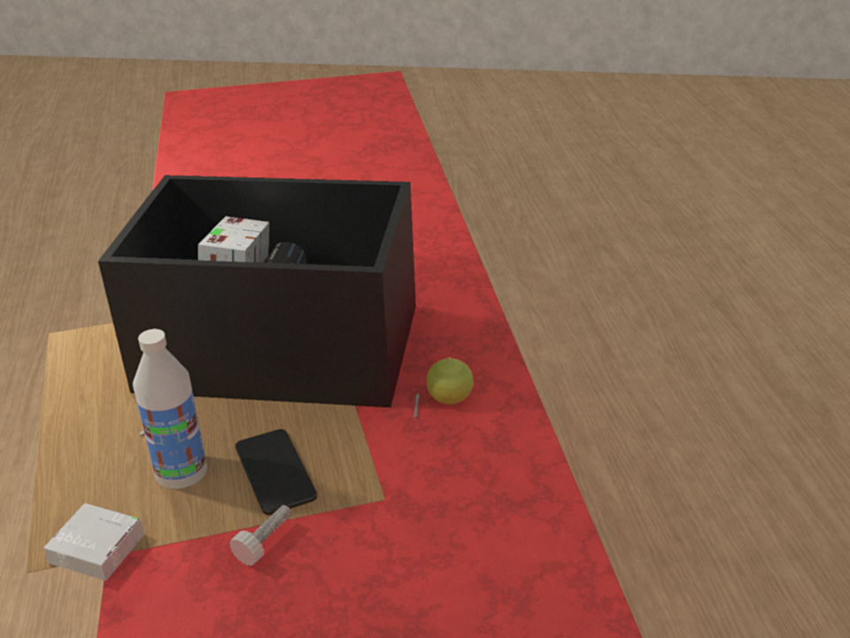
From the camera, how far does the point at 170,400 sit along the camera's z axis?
121.1 centimetres

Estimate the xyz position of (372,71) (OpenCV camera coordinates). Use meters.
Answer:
(-0.253, -1.186, 4.847)

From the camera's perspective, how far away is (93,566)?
1153 millimetres

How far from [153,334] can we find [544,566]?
1.742 feet

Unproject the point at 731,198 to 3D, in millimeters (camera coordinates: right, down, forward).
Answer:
(1106, -432, 3644)

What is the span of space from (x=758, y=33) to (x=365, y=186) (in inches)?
140.98

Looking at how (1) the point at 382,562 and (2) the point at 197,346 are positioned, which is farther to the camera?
(2) the point at 197,346

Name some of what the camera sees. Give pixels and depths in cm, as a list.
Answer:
- phone (275, 471): 129.4 cm
- bottle (168, 415): 122.1 cm

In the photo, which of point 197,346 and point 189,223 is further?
point 189,223

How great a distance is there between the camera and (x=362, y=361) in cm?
136.9

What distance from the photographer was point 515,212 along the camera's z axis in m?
3.612

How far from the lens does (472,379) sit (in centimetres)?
139.7

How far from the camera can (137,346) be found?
1.405 m

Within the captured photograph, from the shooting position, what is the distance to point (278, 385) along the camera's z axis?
141.0 centimetres

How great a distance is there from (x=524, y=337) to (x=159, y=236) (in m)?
1.624

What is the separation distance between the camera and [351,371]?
4.530 ft

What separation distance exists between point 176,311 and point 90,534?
32.1 cm

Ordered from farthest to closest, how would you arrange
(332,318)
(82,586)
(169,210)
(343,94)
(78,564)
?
1. (343,94)
2. (82,586)
3. (169,210)
4. (332,318)
5. (78,564)
